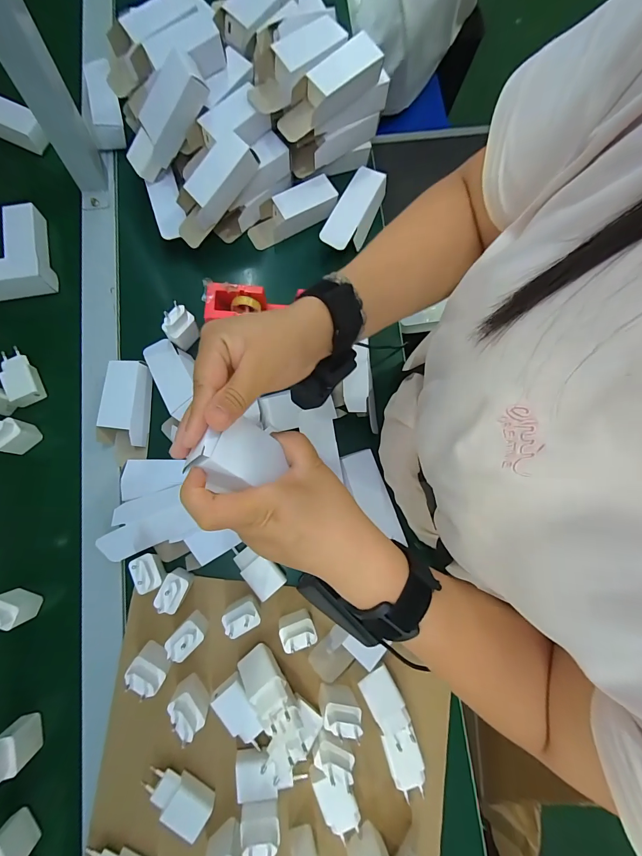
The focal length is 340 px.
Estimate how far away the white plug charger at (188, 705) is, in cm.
37.7
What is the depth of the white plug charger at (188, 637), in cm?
38.9
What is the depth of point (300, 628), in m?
0.378
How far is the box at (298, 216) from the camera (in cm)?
50.4
